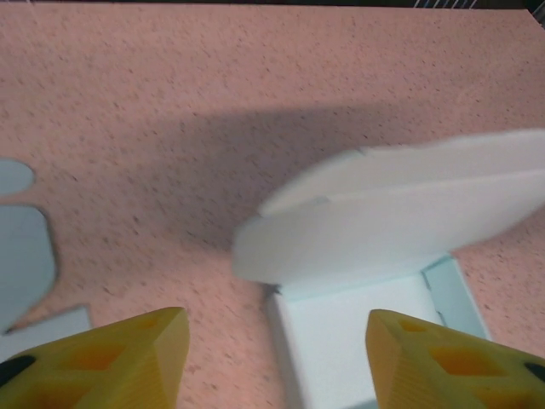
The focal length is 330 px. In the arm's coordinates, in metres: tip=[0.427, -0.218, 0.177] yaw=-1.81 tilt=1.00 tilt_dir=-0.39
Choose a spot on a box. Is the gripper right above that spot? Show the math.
Box: at (354, 239)
Where the gripper would land: (223, 362)
Error right in the image ≈ 0.060 m
Error up in the image ≈ 0.059 m
Image right, in the arm's axes = (cos(yaw), sin(yaw)) = (cos(-1.81), sin(-1.81)) = (-0.237, -0.972)
Image up, in the arm's axes = (-sin(yaw), cos(yaw)) = (0.972, -0.237)
Move = error right * image right + error up * image up = 0.060 * (-0.237, -0.972) + 0.059 * (0.972, -0.237) = (0.043, -0.072) m
New position = tip + move = (0.427, -0.218) + (0.043, -0.072) = (0.470, -0.290) m
Length of the move = sqrt(0.043^2 + (-0.072)^2) = 0.084 m
Lined up (within 0.02 m)? 0.084 >= 0.02, so no
